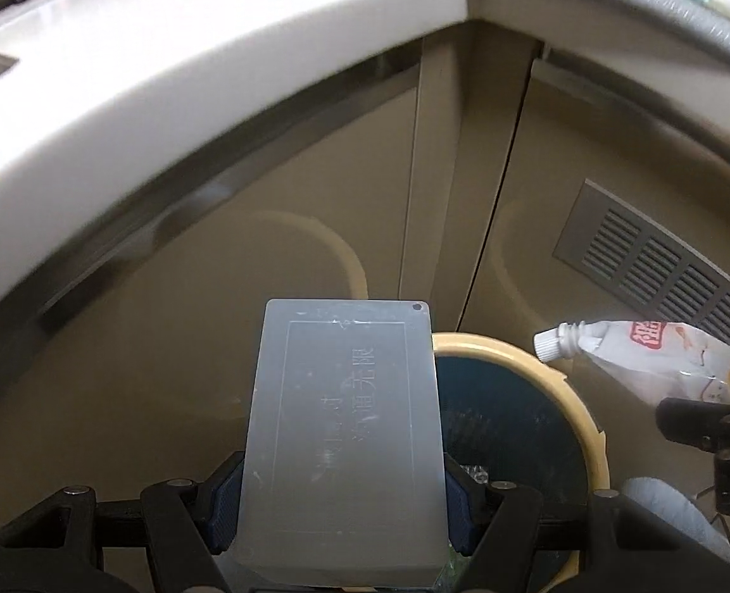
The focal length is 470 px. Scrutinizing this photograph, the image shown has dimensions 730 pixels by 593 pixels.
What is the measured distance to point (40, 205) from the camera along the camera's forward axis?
0.121 metres

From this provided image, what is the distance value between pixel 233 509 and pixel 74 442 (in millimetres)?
125

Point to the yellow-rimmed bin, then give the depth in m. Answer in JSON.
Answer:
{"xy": [578, 406], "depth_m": 0.425}

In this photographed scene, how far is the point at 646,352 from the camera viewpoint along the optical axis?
0.181 metres

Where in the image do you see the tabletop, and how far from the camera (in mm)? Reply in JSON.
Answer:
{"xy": [167, 71], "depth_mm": 139}

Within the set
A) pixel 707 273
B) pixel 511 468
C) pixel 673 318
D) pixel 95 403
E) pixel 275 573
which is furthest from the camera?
pixel 511 468

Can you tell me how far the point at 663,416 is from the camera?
15.6 cm

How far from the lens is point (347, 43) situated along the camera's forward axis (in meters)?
0.199

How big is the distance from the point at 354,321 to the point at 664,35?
0.779 feet

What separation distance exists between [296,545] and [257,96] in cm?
16.2

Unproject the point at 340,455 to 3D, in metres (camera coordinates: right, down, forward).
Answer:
(-0.007, 0.046, 0.132)

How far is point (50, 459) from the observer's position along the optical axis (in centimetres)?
17.5

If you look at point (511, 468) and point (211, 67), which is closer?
point (211, 67)

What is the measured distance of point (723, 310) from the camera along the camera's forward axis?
29.2 centimetres

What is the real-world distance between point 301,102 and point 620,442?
473 mm

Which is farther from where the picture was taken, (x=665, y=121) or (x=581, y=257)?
(x=581, y=257)

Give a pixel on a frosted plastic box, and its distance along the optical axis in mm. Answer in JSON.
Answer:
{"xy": [344, 431], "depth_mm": 137}

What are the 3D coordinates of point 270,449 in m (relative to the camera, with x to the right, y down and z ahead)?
(-0.028, 0.045, 0.132)

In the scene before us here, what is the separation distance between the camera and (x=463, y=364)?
0.480m

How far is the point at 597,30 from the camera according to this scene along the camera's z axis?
0.226 m
